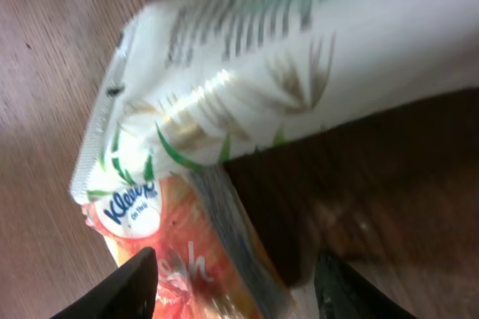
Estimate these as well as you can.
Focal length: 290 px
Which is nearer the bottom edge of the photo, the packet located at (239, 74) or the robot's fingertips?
the robot's fingertips
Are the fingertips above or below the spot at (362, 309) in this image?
above
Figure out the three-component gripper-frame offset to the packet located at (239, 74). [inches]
right 0.1, up 2.5 and back 0.6
